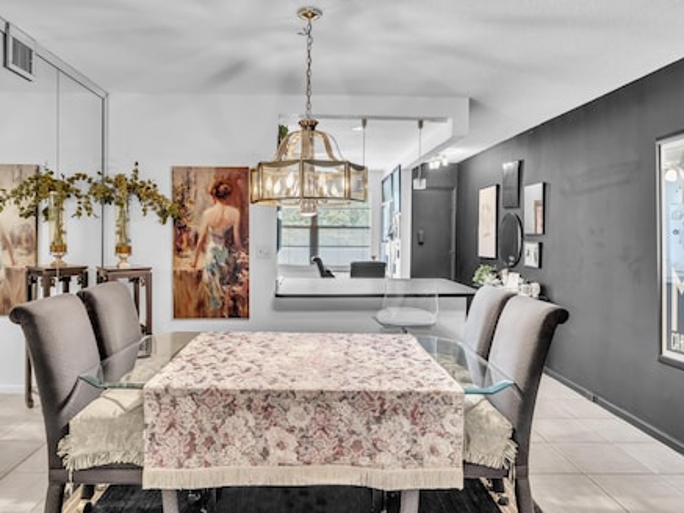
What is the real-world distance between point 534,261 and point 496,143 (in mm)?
1627

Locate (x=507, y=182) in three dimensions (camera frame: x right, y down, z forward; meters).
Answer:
(1.82, -0.82, 5.80)

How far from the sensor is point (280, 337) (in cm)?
286

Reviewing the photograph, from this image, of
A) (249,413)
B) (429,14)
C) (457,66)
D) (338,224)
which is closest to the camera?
(249,413)

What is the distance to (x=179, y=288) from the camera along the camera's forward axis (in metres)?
4.08

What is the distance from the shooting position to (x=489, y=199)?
6329 mm

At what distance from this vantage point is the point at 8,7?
246cm

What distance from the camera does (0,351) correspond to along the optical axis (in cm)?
336

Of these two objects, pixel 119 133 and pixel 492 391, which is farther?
pixel 119 133

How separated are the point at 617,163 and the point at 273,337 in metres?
2.91

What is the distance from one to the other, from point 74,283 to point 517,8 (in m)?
3.45

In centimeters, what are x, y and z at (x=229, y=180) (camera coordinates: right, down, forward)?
(-90, -61, 409)

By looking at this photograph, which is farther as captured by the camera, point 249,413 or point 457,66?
point 457,66

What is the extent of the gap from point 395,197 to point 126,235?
5.14 meters

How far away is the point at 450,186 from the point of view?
7.78 m

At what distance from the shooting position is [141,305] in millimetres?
4095

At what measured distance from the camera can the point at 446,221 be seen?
7874 millimetres

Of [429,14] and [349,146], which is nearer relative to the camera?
[429,14]

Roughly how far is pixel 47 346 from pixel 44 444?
161 centimetres

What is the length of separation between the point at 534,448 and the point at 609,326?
137 centimetres

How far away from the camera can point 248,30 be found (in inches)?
109

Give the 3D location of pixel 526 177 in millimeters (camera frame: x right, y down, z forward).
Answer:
(1895, -818, 5441)

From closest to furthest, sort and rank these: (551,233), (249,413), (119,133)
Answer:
(249,413) → (119,133) → (551,233)
